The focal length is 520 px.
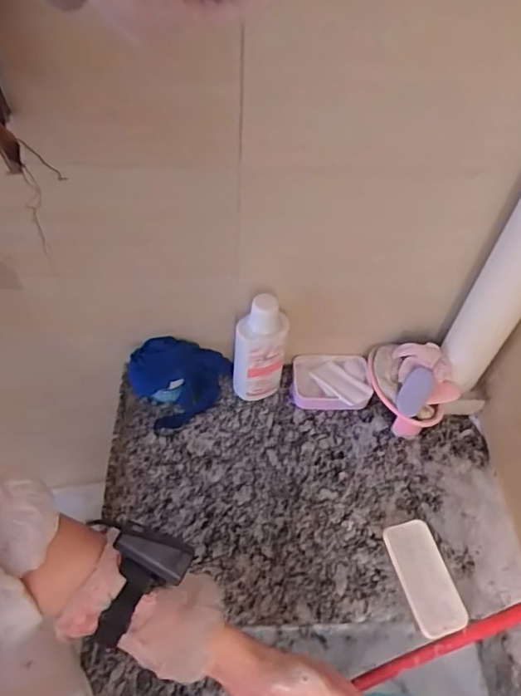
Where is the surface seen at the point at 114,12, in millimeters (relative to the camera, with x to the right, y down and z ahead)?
(-72, -166, 258)

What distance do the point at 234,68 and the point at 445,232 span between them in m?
0.360

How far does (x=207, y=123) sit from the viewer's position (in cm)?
53.4

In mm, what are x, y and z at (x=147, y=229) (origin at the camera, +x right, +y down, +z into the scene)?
(-143, -149, 658)

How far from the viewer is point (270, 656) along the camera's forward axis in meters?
0.484

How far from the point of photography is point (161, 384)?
80.6 centimetres

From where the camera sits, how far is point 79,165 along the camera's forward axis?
0.588 m

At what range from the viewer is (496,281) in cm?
68.6

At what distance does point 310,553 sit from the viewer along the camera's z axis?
0.735 m

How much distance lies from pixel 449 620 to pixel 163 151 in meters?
0.658

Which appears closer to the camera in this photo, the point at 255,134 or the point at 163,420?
the point at 255,134

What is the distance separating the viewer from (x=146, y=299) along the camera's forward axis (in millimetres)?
762

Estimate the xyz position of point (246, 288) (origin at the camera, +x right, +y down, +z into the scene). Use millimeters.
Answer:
(-20, -85, 751)

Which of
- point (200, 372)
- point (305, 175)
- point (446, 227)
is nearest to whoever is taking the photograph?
point (305, 175)

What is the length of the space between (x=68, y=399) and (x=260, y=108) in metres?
0.649

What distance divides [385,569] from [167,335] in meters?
0.475

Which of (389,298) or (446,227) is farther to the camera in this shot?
(389,298)

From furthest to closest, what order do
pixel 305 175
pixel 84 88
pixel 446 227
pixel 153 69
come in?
pixel 446 227, pixel 305 175, pixel 84 88, pixel 153 69

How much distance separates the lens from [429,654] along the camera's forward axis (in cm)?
69.9

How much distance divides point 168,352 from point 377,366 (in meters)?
0.334

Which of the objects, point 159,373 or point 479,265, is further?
point 159,373

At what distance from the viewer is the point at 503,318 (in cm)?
72.0

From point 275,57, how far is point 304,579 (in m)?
0.627
